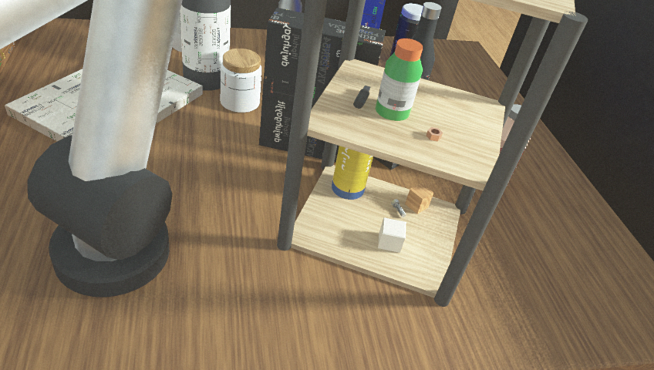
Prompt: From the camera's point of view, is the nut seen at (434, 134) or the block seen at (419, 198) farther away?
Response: block

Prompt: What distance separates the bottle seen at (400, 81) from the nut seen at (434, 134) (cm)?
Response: 7.4

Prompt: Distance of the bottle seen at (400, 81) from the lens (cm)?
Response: 61.4

